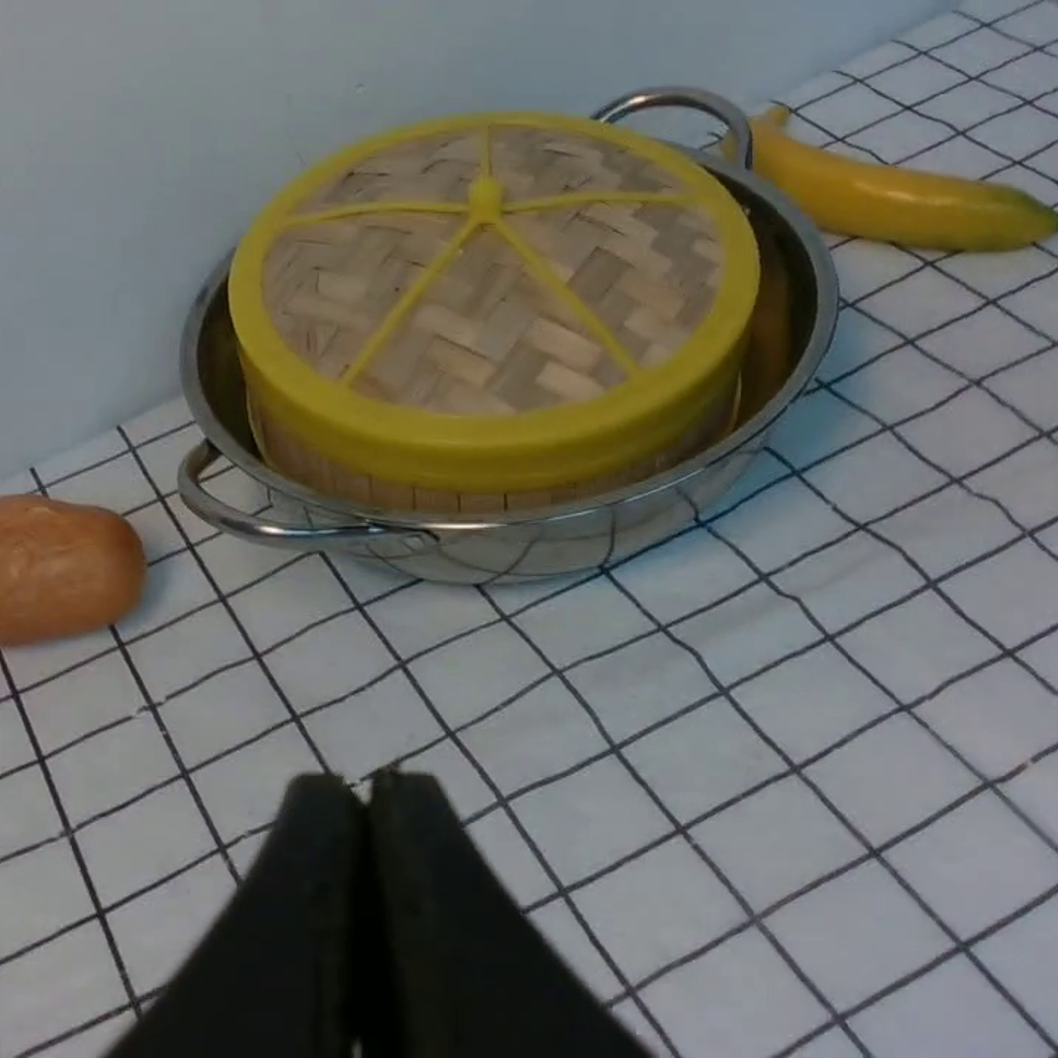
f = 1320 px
Question: To push the lid toward the banana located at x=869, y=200, should I put my hand on the right or left side of the lid, as seen from the camera?
A) left
B) right
Answer: A

Question: Drawing a vertical line through the banana, how many of the lid and the banana lie strictly to its left in the picture: none or one?
A) none
B) one
Answer: B

